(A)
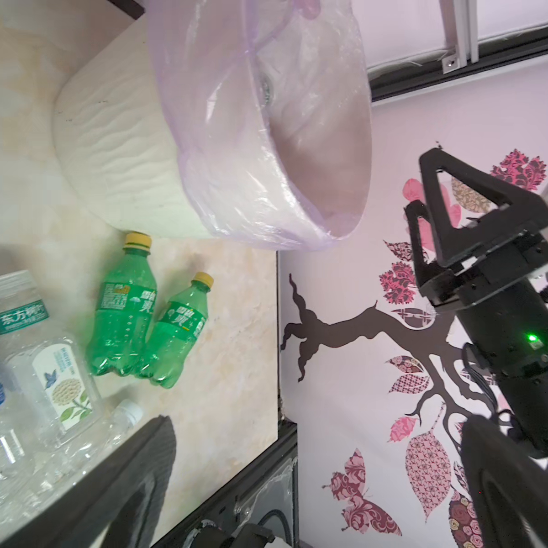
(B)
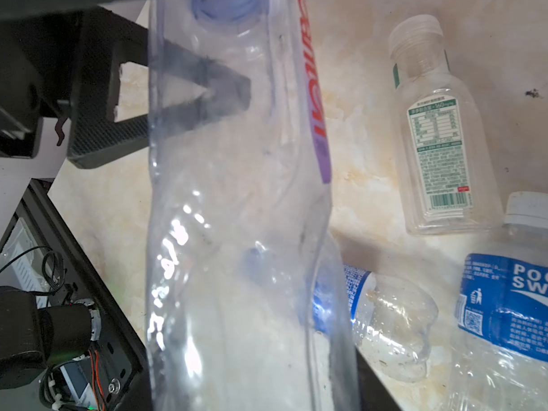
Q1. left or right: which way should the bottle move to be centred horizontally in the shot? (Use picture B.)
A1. left

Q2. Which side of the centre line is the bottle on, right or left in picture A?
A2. left

